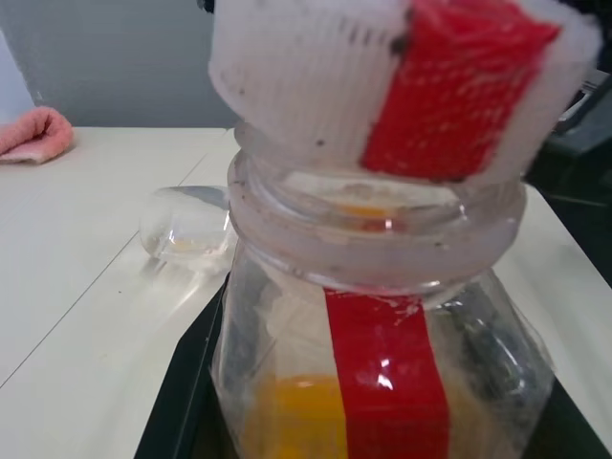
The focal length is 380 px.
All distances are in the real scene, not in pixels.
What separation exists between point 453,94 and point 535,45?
0.88 inches

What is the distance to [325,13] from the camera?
0.093 metres

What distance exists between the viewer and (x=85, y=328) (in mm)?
263

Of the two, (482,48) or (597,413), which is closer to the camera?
(482,48)

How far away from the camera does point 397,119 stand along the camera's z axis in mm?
107

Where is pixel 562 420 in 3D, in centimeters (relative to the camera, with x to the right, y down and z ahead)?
(4.3, 3.1, 6.2)

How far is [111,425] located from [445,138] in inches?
8.67

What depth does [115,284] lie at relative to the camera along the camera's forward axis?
30.0 centimetres

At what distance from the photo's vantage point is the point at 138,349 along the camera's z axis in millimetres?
247

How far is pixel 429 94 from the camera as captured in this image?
10.3cm

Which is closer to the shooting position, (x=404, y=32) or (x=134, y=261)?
(x=404, y=32)

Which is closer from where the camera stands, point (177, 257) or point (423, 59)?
point (423, 59)

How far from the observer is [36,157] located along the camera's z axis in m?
0.526

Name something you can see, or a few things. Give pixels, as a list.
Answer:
- wine glass (186, 229)

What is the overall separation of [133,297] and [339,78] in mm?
250

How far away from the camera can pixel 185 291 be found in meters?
0.290

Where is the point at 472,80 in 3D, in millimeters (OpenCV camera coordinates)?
(44, -40, 99)

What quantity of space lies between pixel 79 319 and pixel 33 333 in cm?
2.9
